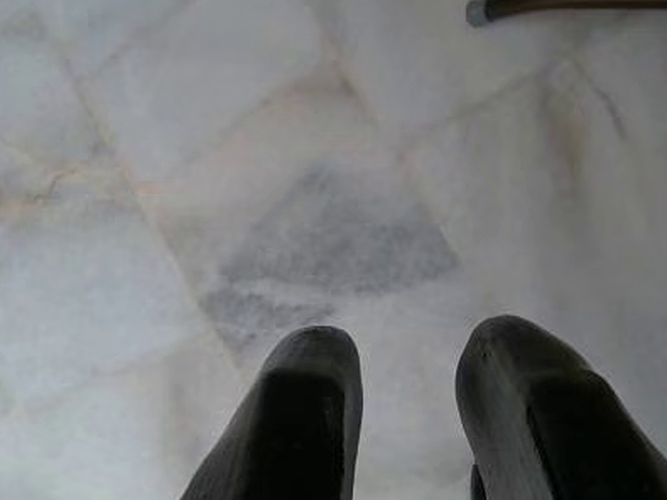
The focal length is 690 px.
How far off is the surface at x=407, y=130 from whoever took this picture?
A. 15.5 inches B. 4.5 inches C. 28.8 inches D. 8.3 inches

C. 28.8 inches

How far off is the surface at x=195, y=205 from whoever took this picture?
A. 17.0 inches B. 29.7 inches

B. 29.7 inches

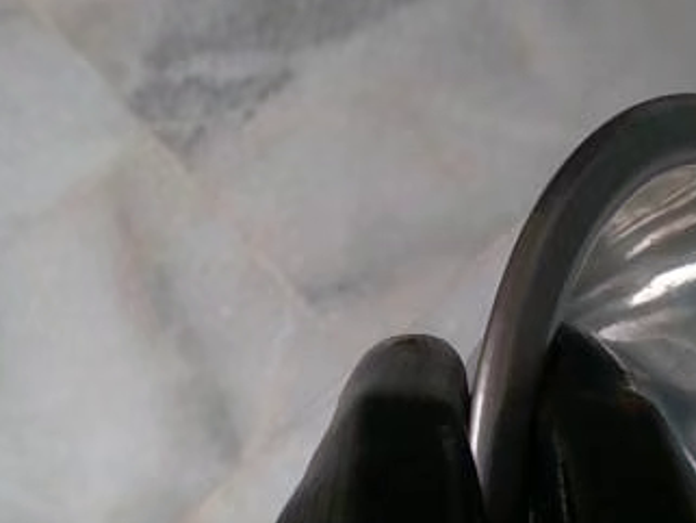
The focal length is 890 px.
How far off is the surface at x=139, y=142 from whoever took this picture?
A. 17.9 inches B. 10.8 inches C. 29.8 inches D. 49.5 inches

C. 29.8 inches

How far off is the surface at x=389, y=168 from whoever took this picture?
A. 28.0 inches B. 17.9 inches C. 11.4 inches

A. 28.0 inches

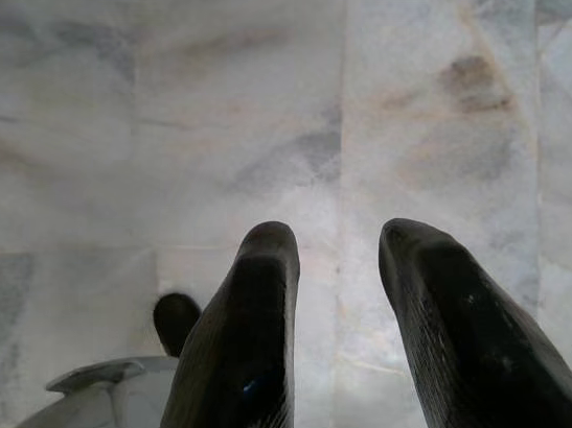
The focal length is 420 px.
How far off is the surface at x=472, y=188 from whoever took this picture?
A. 16.2 inches B. 26.9 inches

B. 26.9 inches

How far off is the surface at x=322, y=234 from whoever took this picture?
A. 12.9 inches B. 26.4 inches

B. 26.4 inches

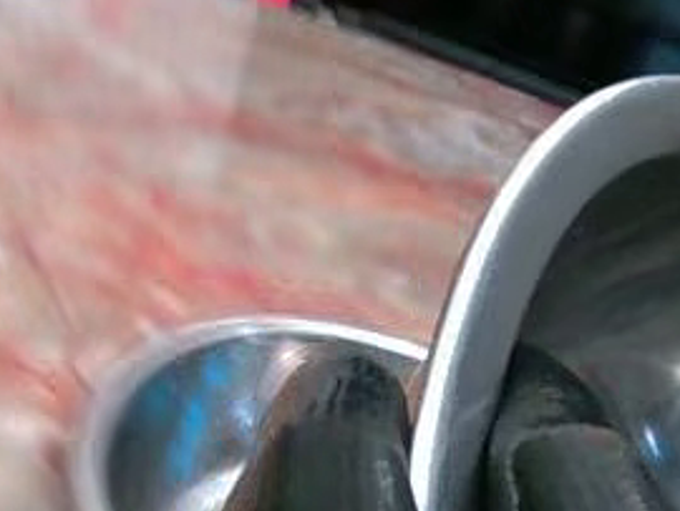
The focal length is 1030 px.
How far off is the surface at x=520, y=185 from whoever took this picture?
A. 2.3 inches B. 10.0 inches C. 3.7 inches D. 6.1 inches

C. 3.7 inches

How far off is the surface at x=64, y=154 from whoever took this picture?
A. 10.9 inches B. 21.0 inches

B. 21.0 inches

